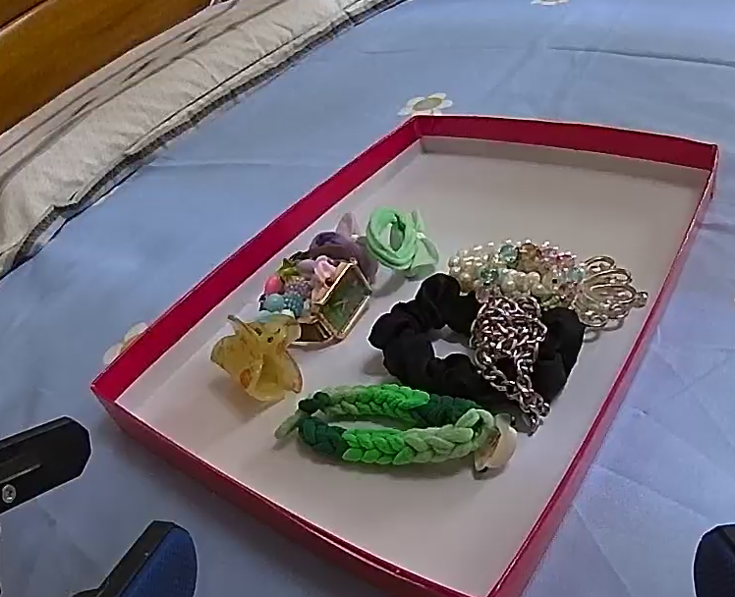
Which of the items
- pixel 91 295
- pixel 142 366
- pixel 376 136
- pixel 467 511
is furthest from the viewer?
pixel 376 136

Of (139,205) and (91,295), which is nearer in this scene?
(91,295)

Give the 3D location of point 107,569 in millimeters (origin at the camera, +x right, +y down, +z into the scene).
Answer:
(-110, 107, 215)

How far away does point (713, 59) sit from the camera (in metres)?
0.43

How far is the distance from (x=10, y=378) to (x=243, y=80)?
1.504 ft

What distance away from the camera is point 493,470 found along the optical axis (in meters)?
0.20

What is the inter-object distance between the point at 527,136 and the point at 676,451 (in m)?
0.24

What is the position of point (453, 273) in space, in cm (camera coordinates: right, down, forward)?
(3.8, -1.1, 27.0)

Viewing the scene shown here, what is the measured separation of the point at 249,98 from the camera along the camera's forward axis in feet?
2.12

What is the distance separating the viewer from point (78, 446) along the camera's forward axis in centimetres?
16.7

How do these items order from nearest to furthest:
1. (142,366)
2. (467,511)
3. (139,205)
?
(467,511) < (142,366) < (139,205)

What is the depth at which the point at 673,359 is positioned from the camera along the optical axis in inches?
8.62

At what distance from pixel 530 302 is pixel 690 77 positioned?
32.5 centimetres

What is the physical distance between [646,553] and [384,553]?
0.09m

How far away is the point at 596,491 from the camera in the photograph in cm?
18.4

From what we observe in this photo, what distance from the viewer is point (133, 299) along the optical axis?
374mm

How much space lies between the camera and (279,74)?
68.8 centimetres

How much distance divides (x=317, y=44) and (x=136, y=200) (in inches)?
14.10

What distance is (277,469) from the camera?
0.23 meters

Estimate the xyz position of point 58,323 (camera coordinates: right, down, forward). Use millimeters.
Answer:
(-215, 13, 382)

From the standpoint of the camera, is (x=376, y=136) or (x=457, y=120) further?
(x=376, y=136)

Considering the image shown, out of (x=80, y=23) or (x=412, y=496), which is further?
(x=80, y=23)

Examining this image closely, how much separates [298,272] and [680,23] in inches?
19.38
